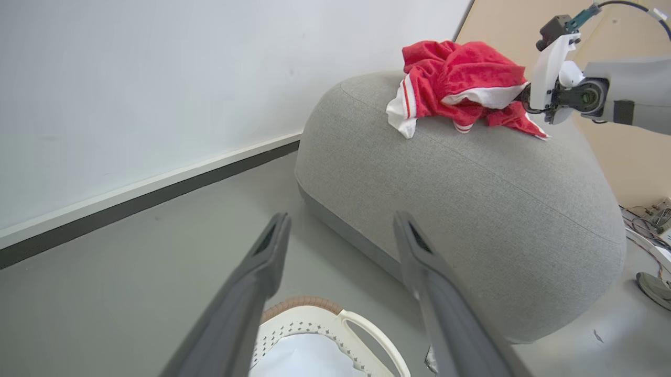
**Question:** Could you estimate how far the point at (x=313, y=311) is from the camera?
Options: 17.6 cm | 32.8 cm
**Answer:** 32.8 cm

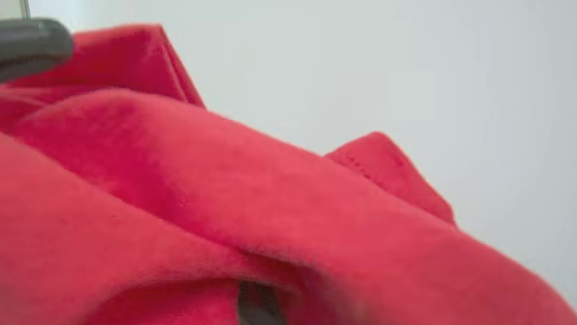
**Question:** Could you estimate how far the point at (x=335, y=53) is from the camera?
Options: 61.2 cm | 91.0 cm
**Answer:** 61.2 cm

